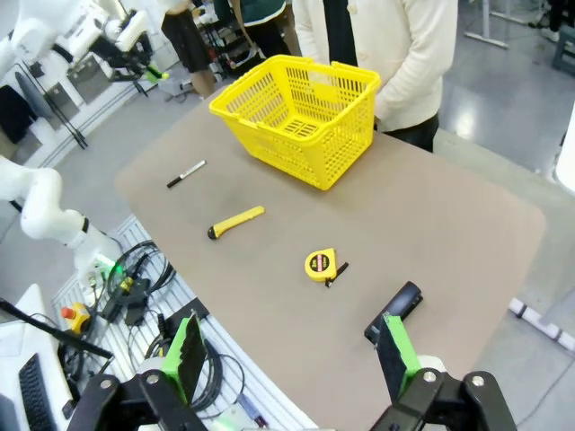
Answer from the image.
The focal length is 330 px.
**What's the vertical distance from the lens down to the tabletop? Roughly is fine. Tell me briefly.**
The lens's height over the tabletop is 55 centimeters.

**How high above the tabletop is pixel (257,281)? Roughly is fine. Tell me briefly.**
Relative to the tabletop, the height of pixel (257,281) is 0 centimeters.

